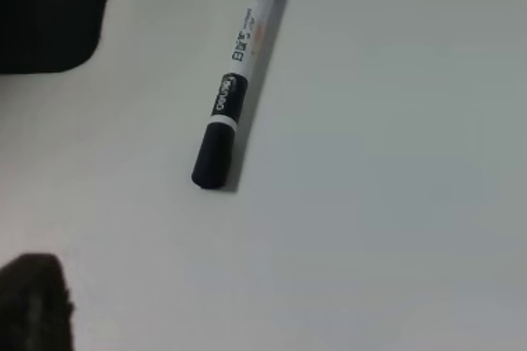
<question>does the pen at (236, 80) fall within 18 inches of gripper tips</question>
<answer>Yes.</answer>
